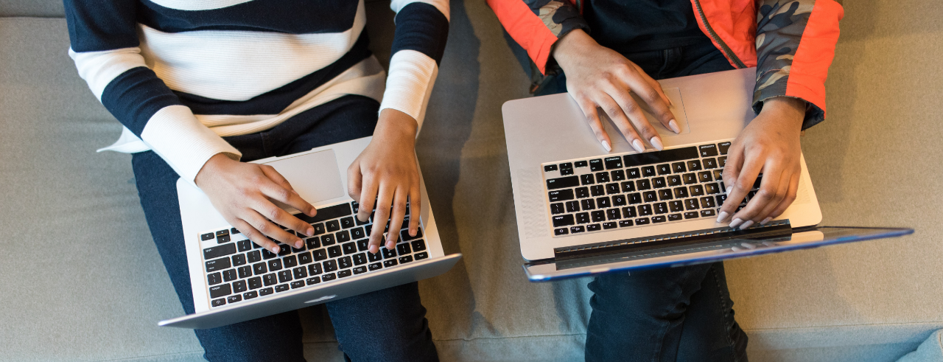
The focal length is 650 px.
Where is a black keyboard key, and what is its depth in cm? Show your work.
Position in the image: (660, 156)
Opposite edges: (622, 161), (697, 152)
Size in the image = √((697 − 622)² + (161 − 152)²) = 76 px
Real size ≈ 9.2 cm
Distance from the camera = focal length × real size / size in the image = 650 × 9.2 / 76 = 78.7 cm
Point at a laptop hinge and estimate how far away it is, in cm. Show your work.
Position in the image: (672, 240)
Opposite edges: (554, 253), (791, 227)
Size in the image = √((791 − 554)² + (253 − 227)²) = 238 px
Real size ≈ 28.3 cm
Distance from the camera = focal length × real size / size in the image = 650 × 28.3 / 238 = 77.3 cm
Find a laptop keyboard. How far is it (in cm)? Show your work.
Position in the image: (306, 262)
Opposite edges: (205, 273), (421, 236)
Size in the image = √((421 − 205)² + (273 − 236)²) = 219 px
Real size ≈ 26.6 cm
Distance from the camera = focal length × real size / size in the image = 650 × 26.6 / 219 = 78.9 cm
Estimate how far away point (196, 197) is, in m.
0.81
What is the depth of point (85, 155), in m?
1.05
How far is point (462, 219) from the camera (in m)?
1.01
